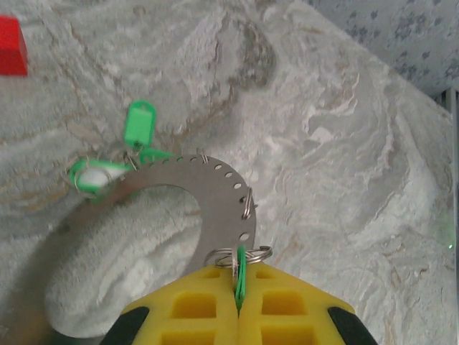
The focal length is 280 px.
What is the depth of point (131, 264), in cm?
18.8
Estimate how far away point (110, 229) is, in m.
0.192
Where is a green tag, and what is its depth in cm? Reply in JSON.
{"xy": [139, 129], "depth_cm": 22.2}
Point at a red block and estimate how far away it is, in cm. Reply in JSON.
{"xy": [13, 49], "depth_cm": 19.2}
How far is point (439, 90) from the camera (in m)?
0.512
